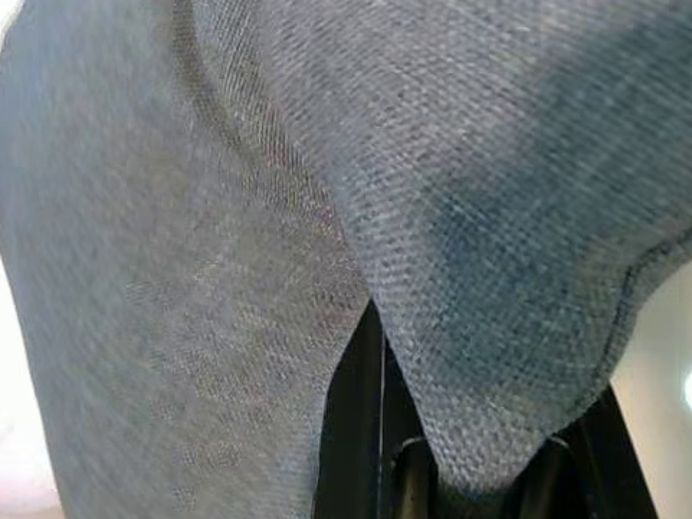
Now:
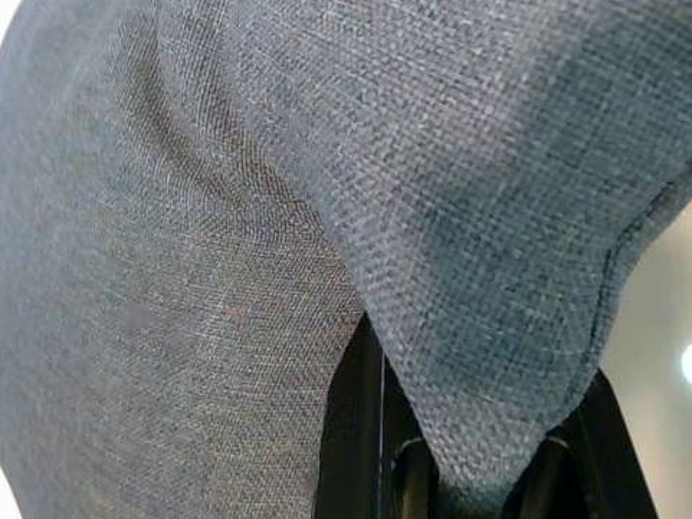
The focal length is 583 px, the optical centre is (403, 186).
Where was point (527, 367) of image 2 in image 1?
moved
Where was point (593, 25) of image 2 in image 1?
moved
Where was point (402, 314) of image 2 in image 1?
moved
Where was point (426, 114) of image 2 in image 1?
moved
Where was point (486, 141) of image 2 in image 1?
moved
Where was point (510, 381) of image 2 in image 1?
moved
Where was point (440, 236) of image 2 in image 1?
moved
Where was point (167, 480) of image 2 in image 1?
out of view
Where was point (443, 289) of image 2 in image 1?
moved
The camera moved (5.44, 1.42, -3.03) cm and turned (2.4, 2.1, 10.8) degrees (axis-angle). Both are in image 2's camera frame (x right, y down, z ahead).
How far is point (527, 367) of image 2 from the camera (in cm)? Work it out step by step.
Same point in image 1: it moved, so can't triangulate
Depth ≈ 6.3 cm
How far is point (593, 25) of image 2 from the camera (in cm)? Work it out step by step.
Same point in image 1: it moved, so can't triangulate
Depth ≈ 5.9 cm
